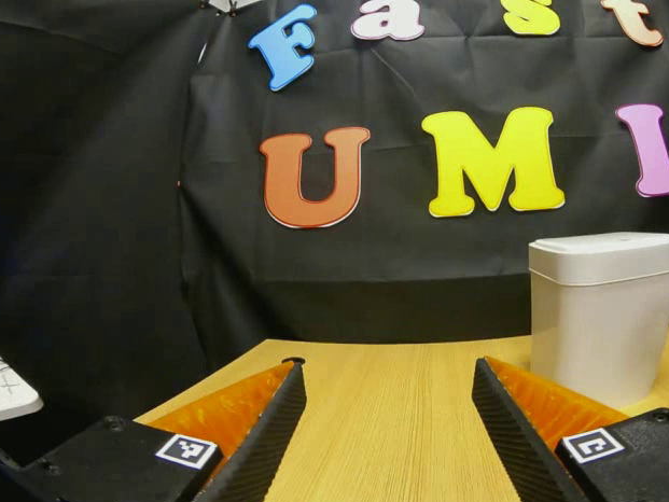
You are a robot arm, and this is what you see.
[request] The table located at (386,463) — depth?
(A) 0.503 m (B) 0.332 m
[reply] B
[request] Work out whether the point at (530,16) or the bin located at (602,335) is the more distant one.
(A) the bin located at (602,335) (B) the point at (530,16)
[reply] B
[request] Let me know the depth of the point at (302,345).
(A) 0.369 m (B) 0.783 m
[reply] B
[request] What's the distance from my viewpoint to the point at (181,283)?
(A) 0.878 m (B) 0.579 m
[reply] A
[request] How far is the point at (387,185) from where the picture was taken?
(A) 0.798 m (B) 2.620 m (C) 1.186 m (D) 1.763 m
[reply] A
